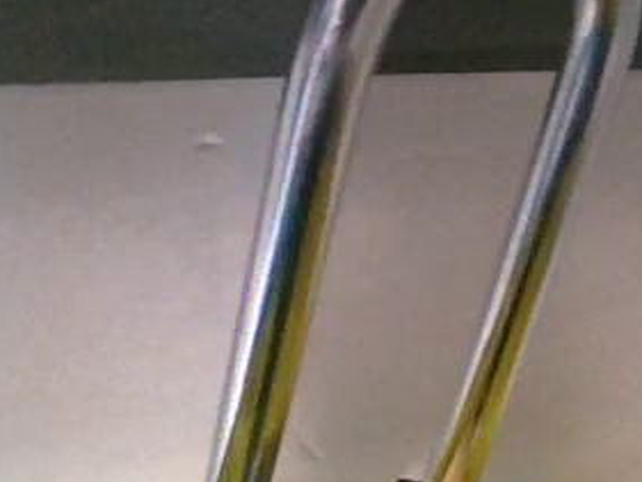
(1) Give me the range from the camera to pixel (165, 304). Give it in cm. Digits only.
Solution: 10.2
(2) Please estimate how far pixel (122, 453) lies from pixel (138, 145). Give it in cm. Digits only.
Solution: 3.4
(3) Range to pixel (138, 229) in cm? Digits only.
Solution: 10.3
(4) Quick check: how far is pixel (138, 229) from pixel (446, 318) in cm? Digits only.
Solution: 3.6
(5) Checking: how far is pixel (122, 453) from my camera right now in cm? Digits only.
Solution: 10.0
